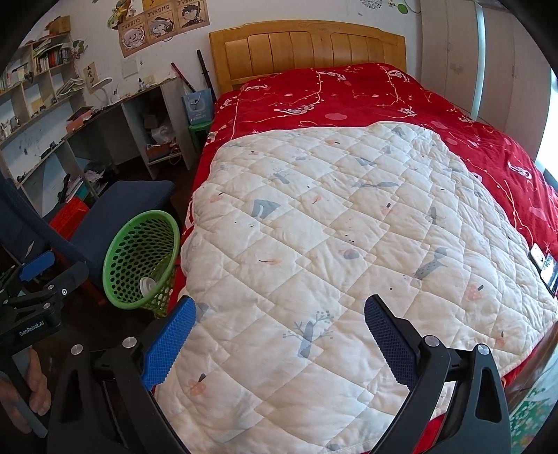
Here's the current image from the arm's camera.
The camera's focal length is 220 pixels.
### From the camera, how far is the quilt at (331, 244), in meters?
The camera is 0.304 m from the quilt at (331, 244).

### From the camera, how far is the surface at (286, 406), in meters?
The camera is 0.152 m from the surface at (286, 406).

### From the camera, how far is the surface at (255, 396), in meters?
The camera is 0.164 m from the surface at (255, 396).

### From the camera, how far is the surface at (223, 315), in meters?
The camera is 0.236 m from the surface at (223, 315).

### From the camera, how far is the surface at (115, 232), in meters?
The camera is 0.522 m from the surface at (115, 232).

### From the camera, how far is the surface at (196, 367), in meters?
The camera is 0.197 m from the surface at (196, 367).

